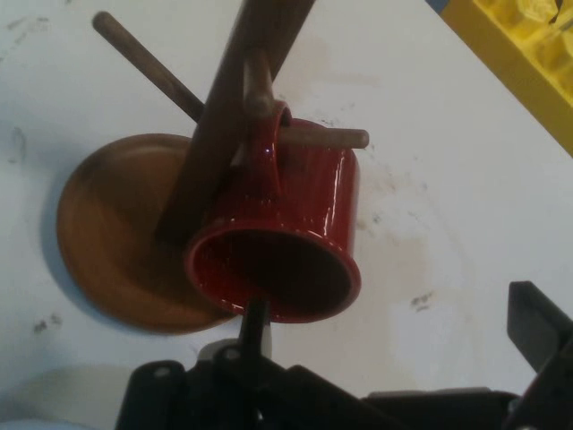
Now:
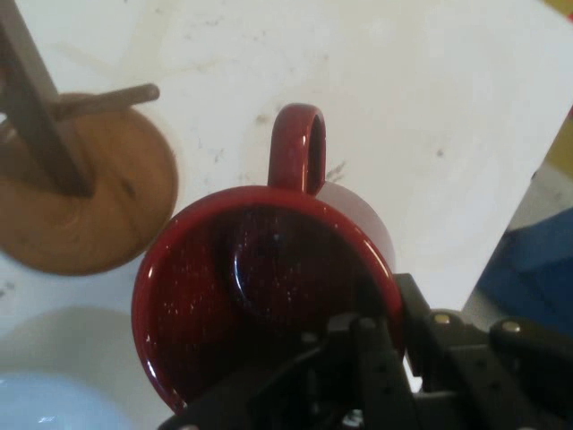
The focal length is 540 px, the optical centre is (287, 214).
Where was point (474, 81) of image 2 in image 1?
[553, 254]
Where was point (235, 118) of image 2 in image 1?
hidden
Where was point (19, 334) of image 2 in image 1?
[49, 380]
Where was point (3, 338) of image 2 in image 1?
[28, 379]
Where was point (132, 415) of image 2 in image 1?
out of view
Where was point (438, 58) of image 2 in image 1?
[522, 222]
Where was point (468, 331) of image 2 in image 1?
on the gripper
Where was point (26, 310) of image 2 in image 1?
[67, 353]
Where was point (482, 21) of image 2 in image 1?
[560, 202]
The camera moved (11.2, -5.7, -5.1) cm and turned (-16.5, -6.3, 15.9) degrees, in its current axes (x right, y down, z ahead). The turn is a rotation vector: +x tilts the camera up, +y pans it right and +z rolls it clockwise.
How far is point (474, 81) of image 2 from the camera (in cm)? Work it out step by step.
Match in image 1: (553, 254)
Lens distortion: small
With the camera's turn undone = (553, 254) rotated by (16.5, 6.3, -15.9) degrees = (622, 3)
Parallax in x = 622 − 474 = 148 px
Pixels from centre = 622 − 287 = 335 px
Depth = (focal length × move right − pixels from centre × move ahead) ÷ parallax = (540 × 11.2 − 335 × (-5.1)) ÷ 148 = (6048 − (-1708.5)) ÷ 148 = 7756.5 ÷ 148 = 52.4 cm
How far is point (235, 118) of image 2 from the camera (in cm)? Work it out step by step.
Match in image 1: hidden, so can't triangulate
Depth by eye ≈ 47.5 cm
